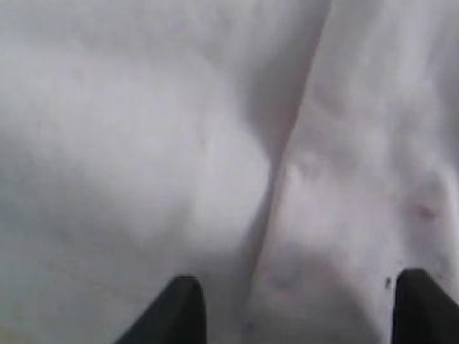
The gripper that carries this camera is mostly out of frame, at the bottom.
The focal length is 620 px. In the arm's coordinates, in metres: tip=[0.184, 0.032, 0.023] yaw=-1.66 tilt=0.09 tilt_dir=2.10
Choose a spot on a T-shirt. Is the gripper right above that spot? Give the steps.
T-shirt: at (326, 319)
Going straight down, the gripper lands at: (311, 263)
Gap right in the image ~ 0.003 m
Gap up in the image ~ -0.014 m
Image right, in the arm's axes = (cos(yaw), sin(yaw)) = (cos(-1.66), sin(-1.66)) = (-0.089, -0.996)
Image up, in the arm's axes = (-sin(yaw), cos(yaw)) = (0.996, -0.089)
Move = gap right * image right + gap up * image up = 0.003 * (-0.089, -0.996) + (-0.014) * (0.996, -0.089) = (-0.014, -0.002) m
New position = tip + move = (0.184, 0.032) + (-0.014, -0.002) = (0.170, 0.030) m
Length of the move = sqrt((-0.014)**2 + (-0.002)**2) = 0.014 m
Lined up (within 0.02 m)? 0.014 < 0.02, so yes
